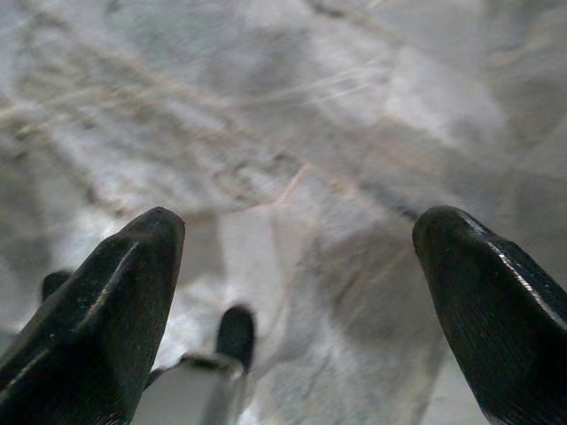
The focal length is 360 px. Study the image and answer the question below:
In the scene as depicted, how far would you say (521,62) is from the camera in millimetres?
847

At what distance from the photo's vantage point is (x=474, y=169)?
0.772 m

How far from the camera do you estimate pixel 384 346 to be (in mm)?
643

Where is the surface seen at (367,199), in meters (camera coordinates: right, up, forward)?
(0.153, 0.017, 0.669)

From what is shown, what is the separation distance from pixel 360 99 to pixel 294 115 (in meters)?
0.131

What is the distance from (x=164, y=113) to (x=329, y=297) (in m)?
0.461

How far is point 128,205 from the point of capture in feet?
2.178

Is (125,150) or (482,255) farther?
(125,150)

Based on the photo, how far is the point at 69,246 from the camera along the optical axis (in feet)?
2.163

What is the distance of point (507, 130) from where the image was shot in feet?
2.712

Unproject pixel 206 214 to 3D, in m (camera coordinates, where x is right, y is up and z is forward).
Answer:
(-0.144, -0.011, 0.663)

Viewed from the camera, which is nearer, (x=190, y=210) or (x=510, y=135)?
(x=190, y=210)

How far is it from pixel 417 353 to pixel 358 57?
567 millimetres

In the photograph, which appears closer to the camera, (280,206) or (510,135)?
(280,206)

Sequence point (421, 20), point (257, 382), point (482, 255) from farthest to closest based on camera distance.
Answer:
point (421, 20)
point (257, 382)
point (482, 255)

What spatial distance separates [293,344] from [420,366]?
0.753 feet

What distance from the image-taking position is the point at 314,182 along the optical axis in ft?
2.197

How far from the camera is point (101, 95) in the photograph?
681mm

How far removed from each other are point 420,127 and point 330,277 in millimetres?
352

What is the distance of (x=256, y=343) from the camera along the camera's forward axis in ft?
2.109

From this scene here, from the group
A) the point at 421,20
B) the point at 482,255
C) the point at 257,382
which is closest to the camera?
the point at 482,255

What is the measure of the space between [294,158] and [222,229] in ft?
0.617

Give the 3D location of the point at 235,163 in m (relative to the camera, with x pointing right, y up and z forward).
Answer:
(-0.093, 0.084, 0.672)
